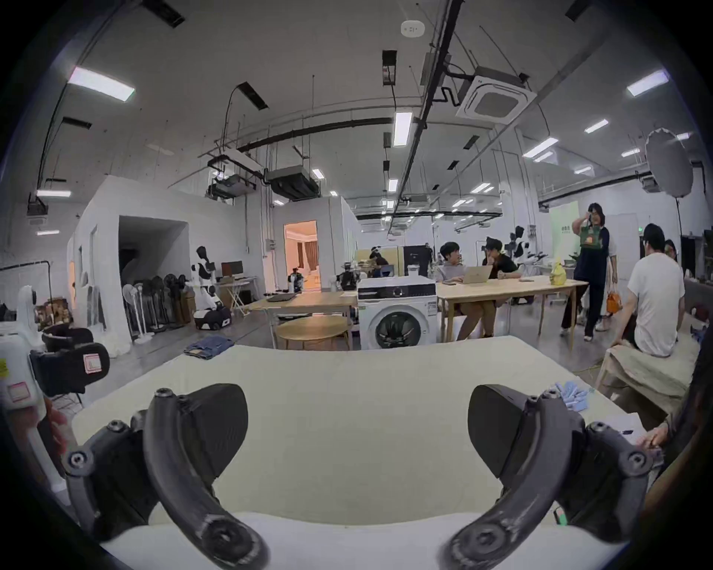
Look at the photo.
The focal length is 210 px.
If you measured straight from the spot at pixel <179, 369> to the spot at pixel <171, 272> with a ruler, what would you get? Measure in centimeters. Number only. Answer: 490.5
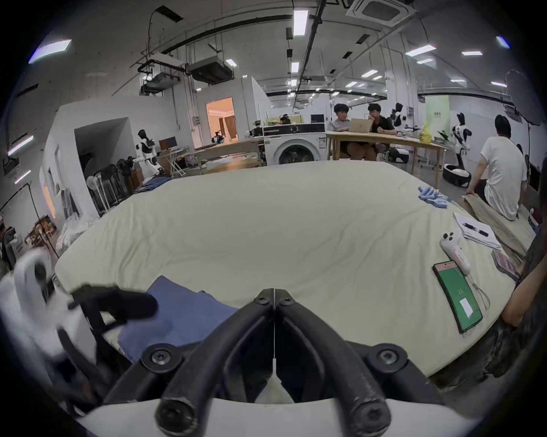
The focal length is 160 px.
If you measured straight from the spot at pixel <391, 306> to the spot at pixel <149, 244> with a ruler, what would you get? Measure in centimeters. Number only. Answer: 60.5
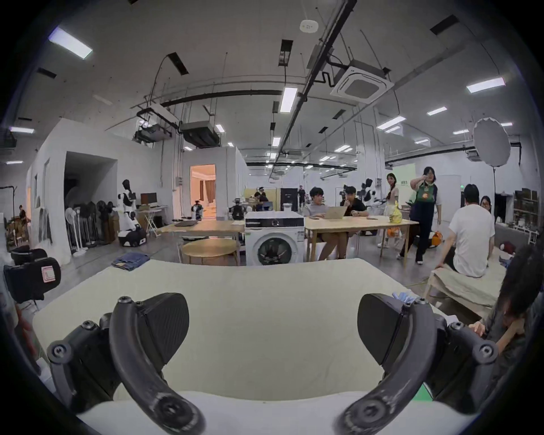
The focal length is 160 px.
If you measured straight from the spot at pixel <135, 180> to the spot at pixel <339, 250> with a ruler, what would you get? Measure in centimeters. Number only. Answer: 594.2
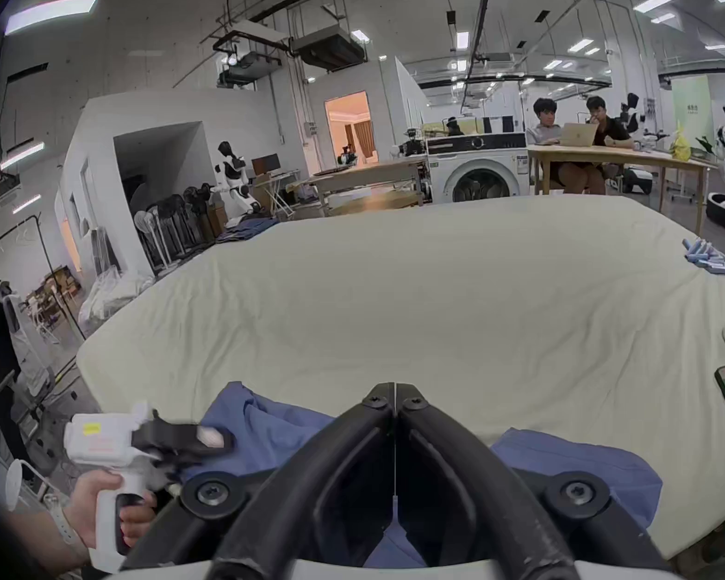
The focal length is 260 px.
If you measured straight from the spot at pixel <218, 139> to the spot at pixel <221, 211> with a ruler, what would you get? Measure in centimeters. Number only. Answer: 148.4
